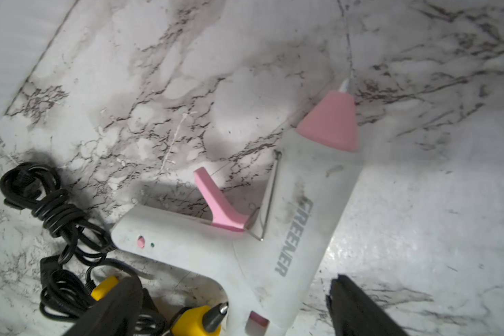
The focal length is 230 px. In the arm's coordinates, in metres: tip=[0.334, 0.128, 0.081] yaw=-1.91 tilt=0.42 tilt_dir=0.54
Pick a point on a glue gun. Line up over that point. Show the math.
Glue gun: pixel (262, 253)
Spot straight below the gripper: (256, 248)
Error right in the image ≈ 0.003 m
Error up in the image ≈ -0.002 m
Image right, in the arm's axes = (cos(yaw), sin(yaw)) = (cos(-1.91), sin(-1.91)) = (-0.333, -0.943)
Image up, in the arm's axes = (-sin(yaw), cos(yaw)) = (0.943, -0.333)
Move = error right × image right + error up × image up = 0.003 × (-0.333, -0.943) + (-0.002) × (0.943, -0.333) = (-0.003, -0.002) m
Goal = tip + move = (0.334, 0.128) + (-0.003, -0.002) = (0.331, 0.126) m
Distance to move = √((-0.003)² + (-0.002)²) = 0.004 m
Lined up already (within 0.02 m)? 0.004 < 0.02, so yes
